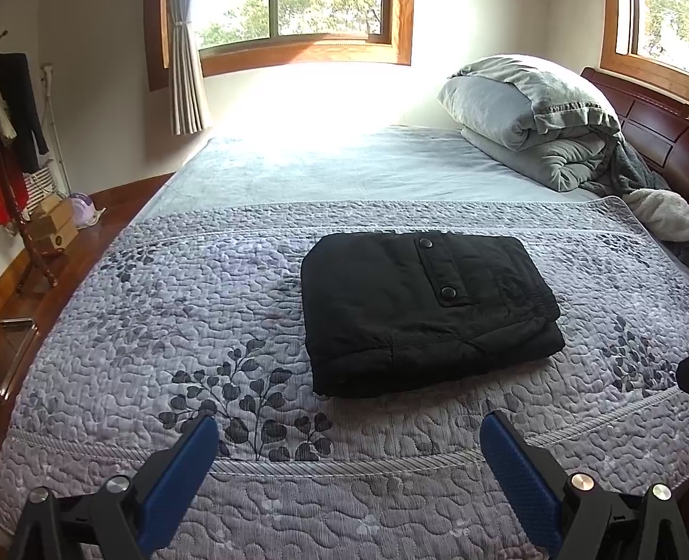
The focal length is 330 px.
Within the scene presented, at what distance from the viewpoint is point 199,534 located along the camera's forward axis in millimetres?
211

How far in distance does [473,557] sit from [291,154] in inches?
46.79

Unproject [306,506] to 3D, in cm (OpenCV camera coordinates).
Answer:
(-3.6, 20.3, 24.2)

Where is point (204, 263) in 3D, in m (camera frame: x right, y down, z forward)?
(-0.251, -0.035, 0.550)

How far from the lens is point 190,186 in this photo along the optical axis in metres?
0.910

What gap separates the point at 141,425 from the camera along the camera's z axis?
0.289m

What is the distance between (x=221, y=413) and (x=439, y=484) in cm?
23.7

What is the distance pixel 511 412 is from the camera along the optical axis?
1.056 feet

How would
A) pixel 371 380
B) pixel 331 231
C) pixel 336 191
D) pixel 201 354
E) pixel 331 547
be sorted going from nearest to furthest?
pixel 331 547, pixel 371 380, pixel 201 354, pixel 331 231, pixel 336 191

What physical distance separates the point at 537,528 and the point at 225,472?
29.1cm

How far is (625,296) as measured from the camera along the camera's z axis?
0.477 meters

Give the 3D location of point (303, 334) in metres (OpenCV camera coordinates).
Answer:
(-0.052, 0.069, 0.410)

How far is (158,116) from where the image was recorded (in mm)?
1846

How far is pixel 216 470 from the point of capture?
0.264m

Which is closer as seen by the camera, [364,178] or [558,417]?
[558,417]

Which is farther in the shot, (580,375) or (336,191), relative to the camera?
(336,191)

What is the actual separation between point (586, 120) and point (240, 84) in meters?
1.932

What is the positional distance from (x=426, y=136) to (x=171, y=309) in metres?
1.333

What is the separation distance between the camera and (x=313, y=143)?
1.232 m

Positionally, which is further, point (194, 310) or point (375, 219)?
point (375, 219)

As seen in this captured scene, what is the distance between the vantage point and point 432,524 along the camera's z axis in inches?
8.91

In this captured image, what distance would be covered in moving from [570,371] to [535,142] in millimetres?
941

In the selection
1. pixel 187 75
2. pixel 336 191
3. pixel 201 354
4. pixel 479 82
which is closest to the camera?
pixel 201 354
